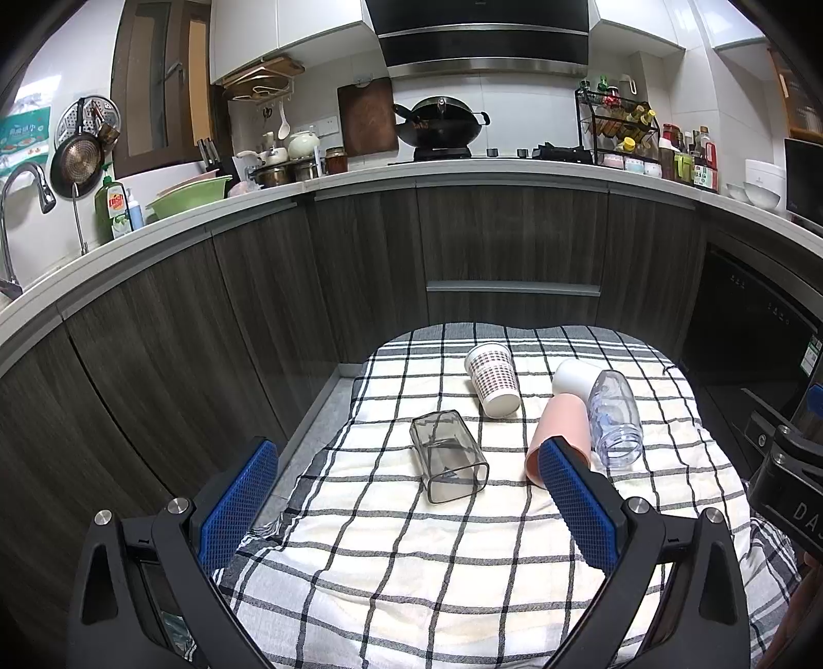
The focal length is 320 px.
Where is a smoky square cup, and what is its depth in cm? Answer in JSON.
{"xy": [448, 455], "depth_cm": 31.2}
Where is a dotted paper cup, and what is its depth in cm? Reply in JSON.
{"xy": [493, 379], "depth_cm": 41.5}
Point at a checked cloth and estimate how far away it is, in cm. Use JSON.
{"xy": [412, 565], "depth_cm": 25.6}
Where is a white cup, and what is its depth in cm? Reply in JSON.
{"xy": [574, 377], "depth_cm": 39.2}
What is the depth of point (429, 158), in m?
0.987
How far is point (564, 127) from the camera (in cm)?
106.0
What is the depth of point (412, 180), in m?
0.864
